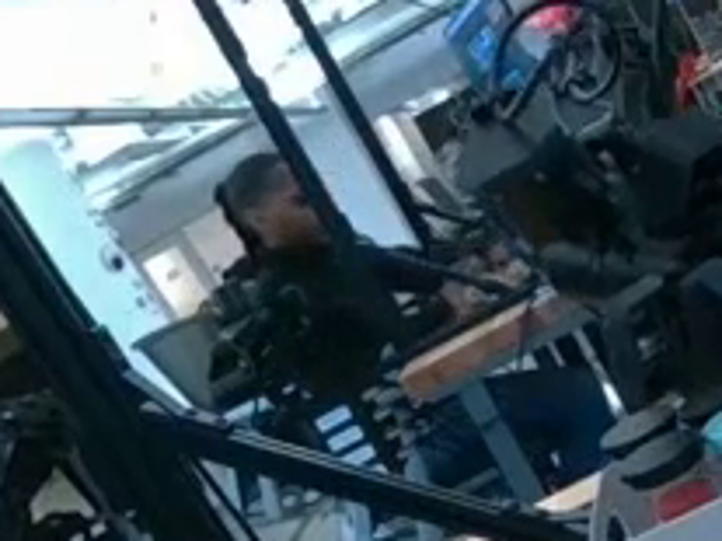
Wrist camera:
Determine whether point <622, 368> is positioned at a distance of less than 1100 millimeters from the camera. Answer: yep
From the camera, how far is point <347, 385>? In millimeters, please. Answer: 2189 millimeters
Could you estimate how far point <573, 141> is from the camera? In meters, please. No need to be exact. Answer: 0.57 meters
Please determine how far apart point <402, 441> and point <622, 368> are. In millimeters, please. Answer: 1679 millimeters
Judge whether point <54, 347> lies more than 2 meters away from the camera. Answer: nope
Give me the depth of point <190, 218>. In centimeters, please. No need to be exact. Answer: 492 centimeters
